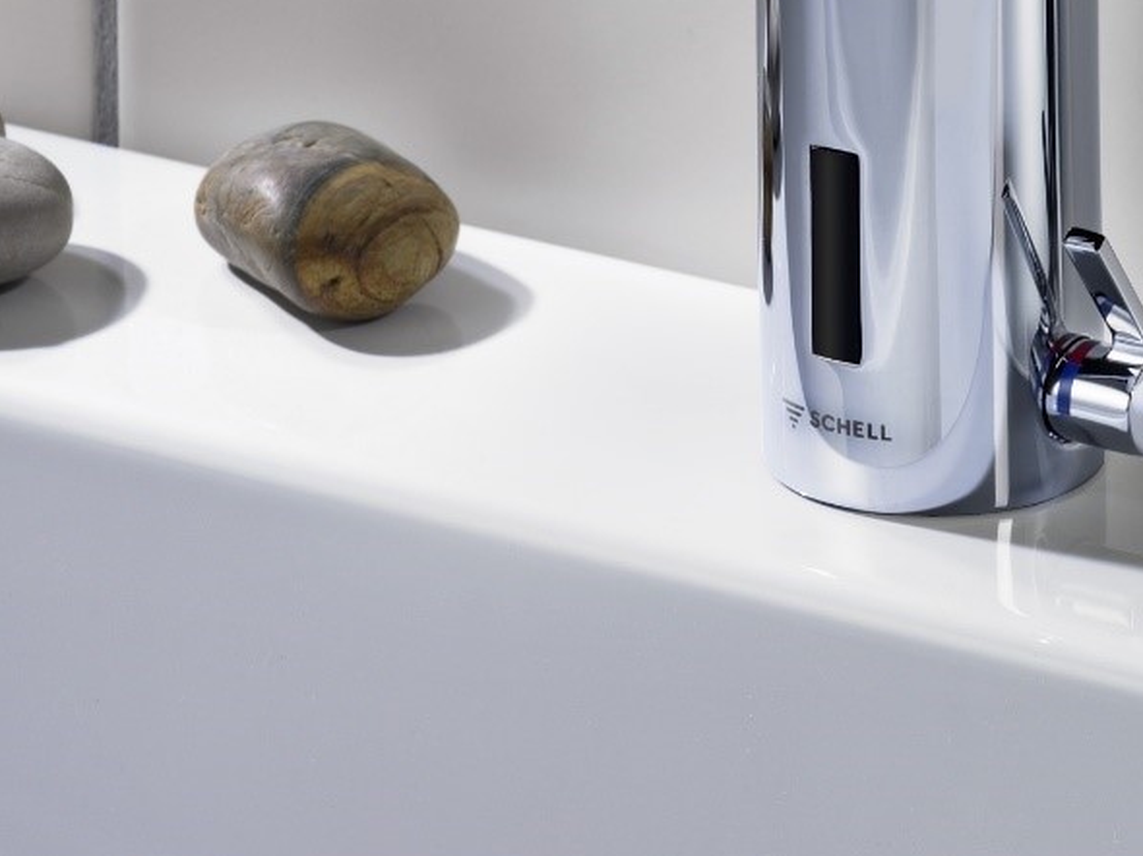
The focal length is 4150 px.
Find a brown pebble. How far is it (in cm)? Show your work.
Position in the image: (328, 219)
Edge pixels: (200, 184), (448, 250)
Apparent span = sqrt((448 - 200)^2 + (250 - 184)^2) = 257 px
Physical span: about 4.8 cm
Distance from the camera = focal length * physical span / apparent span = 4150 * 4.8 / 257 = 77.5 cm
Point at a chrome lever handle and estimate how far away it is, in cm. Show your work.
Position in the image: (1111, 368)
Edge pixels: (1089, 233), (1122, 452)
Apparent span = sqrt((1122 - 1089)^2 + (452 - 233)^2) = 221 px
Physical span: about 3.7 cm
Distance from the camera = focal length * physical span / apparent span = 4150 * 3.7 / 221 = 69.5 cm
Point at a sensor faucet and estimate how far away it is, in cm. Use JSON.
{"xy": [878, 16], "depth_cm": 66.7}
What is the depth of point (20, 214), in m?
0.778
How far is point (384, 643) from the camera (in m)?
0.707
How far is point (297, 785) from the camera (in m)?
0.717
